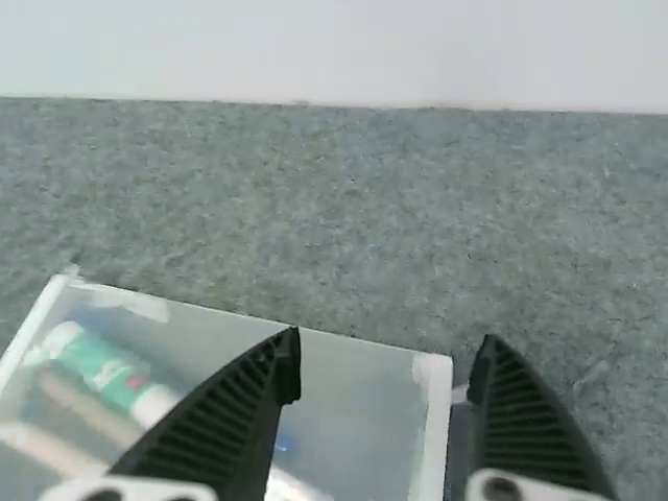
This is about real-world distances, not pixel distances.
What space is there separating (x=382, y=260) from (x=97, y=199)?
19.6 cm

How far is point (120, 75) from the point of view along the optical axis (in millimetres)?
352

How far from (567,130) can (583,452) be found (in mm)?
338

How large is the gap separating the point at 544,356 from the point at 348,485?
0.423 ft

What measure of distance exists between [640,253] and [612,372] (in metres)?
0.090

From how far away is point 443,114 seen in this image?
37.5 cm

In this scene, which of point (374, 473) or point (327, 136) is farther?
point (327, 136)

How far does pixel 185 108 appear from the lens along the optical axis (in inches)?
14.51

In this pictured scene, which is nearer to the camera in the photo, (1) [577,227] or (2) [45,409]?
(2) [45,409]

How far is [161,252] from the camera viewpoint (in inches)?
11.68

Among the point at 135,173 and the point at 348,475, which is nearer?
the point at 348,475

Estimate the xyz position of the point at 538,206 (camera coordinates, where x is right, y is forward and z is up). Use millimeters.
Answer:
(134, 326, 31)

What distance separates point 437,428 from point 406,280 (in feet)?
0.289

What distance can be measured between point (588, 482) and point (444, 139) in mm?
311

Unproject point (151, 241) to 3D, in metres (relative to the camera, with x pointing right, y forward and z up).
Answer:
(-0.122, 0.301, 0.006)

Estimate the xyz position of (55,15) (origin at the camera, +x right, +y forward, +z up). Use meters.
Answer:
(-0.193, 0.313, 0.158)

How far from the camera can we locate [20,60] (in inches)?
13.45

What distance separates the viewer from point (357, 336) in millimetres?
270

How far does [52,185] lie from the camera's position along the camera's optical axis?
325 millimetres

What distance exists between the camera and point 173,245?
30.0 cm

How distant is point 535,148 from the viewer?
35.6 centimetres
